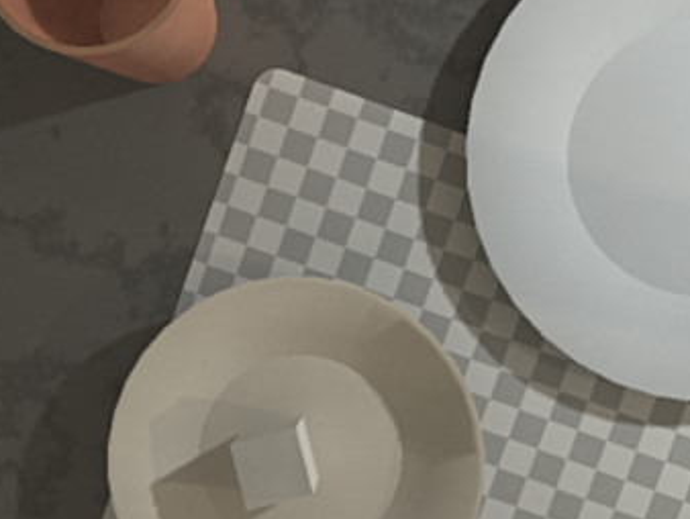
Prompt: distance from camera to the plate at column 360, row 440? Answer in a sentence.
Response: The plate at column 360, row 440 is at a depth of 16.0 inches.

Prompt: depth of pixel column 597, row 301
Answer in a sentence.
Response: From the viewpoint of this photo, pixel column 597, row 301 is 15.6 inches away.

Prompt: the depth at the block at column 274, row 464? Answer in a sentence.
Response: The estimated depth of the block at column 274, row 464 from the camera is 14.8 inches.

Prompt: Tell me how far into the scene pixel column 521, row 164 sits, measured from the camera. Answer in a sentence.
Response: Seen from the camera, pixel column 521, row 164 lies at a depth of 15.7 inches.

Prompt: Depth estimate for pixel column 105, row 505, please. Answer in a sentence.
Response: Judging by eye, pixel column 105, row 505 is 16.4 inches from the camera.

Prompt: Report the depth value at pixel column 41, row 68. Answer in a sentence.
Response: The camera sees pixel column 41, row 68 at a depth of 16.6 inches.

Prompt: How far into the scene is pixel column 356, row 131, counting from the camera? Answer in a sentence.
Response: The distance between the lens and pixel column 356, row 131 is 16.3 inches.

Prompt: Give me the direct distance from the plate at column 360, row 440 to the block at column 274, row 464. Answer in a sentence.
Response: The plate at column 360, row 440 and the block at column 274, row 464 are 1.9 inches apart.

